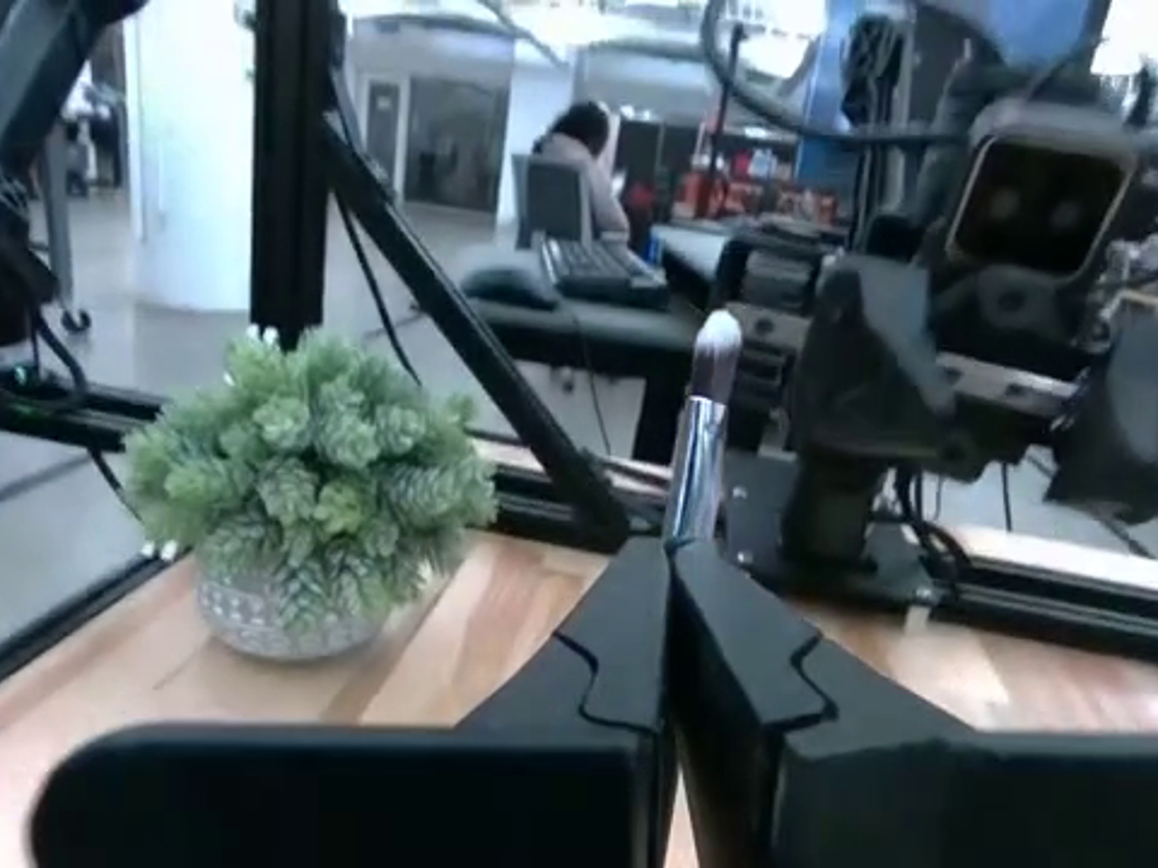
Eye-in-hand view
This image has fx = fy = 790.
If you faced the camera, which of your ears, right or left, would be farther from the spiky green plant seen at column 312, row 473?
Left.

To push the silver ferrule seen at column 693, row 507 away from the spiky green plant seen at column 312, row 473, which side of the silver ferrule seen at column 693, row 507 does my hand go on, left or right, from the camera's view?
Left.

